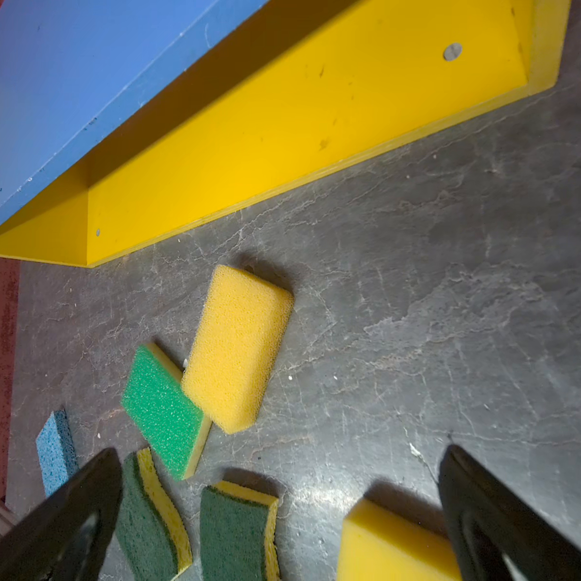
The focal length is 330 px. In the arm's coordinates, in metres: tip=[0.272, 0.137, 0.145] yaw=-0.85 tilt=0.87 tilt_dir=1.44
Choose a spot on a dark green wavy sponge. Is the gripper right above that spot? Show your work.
Dark green wavy sponge: pixel (148, 517)
Spot straight below the gripper: (411, 401)
Error right in the image: about -0.236 m
Error up in the image: about -0.122 m
Image right, in the arm's axes = (cos(yaw), sin(yaw)) = (cos(-0.85), sin(-0.85)) = (0.660, -0.751)
Image up, in the arm's axes = (-sin(yaw), cos(yaw)) = (0.751, 0.660)
Move = error right * image right + error up * image up = -0.236 * (0.660, -0.751) + (-0.122) * (0.751, 0.660) = (-0.247, 0.097) m
New position = tip + move = (0.272, 0.137) + (-0.247, 0.097) = (0.025, 0.234) m
Length of the move = sqrt((-0.247)^2 + 0.097^2) = 0.265 m
Lined up (within 0.02 m)? 0.265 >= 0.02, so no
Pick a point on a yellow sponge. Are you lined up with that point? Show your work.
Yellow sponge: pixel (237, 346)
Spot straight below the gripper: (411, 401)
Error right in the image: about -0.120 m
Error up in the image: about 0.030 m
Image right, in the arm's axes = (cos(yaw), sin(yaw)) = (cos(-0.85), sin(-0.85)) = (0.660, -0.751)
Image up, in the arm's axes = (-sin(yaw), cos(yaw)) = (0.751, 0.660)
Move = error right * image right + error up * image up = -0.120 * (0.660, -0.751) + 0.030 * (0.751, 0.660) = (-0.057, 0.110) m
New position = tip + move = (0.272, 0.137) + (-0.057, 0.110) = (0.215, 0.247) m
Length of the move = sqrt((-0.057)^2 + 0.110^2) = 0.124 m
Lined up (within 0.02 m)? 0.124 >= 0.02, so no
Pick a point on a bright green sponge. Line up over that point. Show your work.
Bright green sponge: pixel (164, 410)
Spot straight below the gripper: (411, 401)
Error right in the image: about -0.218 m
Error up in the image: about -0.029 m
Image right, in the arm's axes = (cos(yaw), sin(yaw)) = (cos(-0.85), sin(-0.85)) = (0.660, -0.751)
Image up, in the arm's axes = (-sin(yaw), cos(yaw)) = (0.751, 0.660)
Move = error right * image right + error up * image up = -0.218 * (0.660, -0.751) + (-0.029) * (0.751, 0.660) = (-0.166, 0.145) m
New position = tip + move = (0.272, 0.137) + (-0.166, 0.145) = (0.106, 0.282) m
Length of the move = sqrt((-0.166)^2 + 0.145^2) = 0.220 m
Lined up to begin with (within 0.02 m)? 0.220 >= 0.02, so no
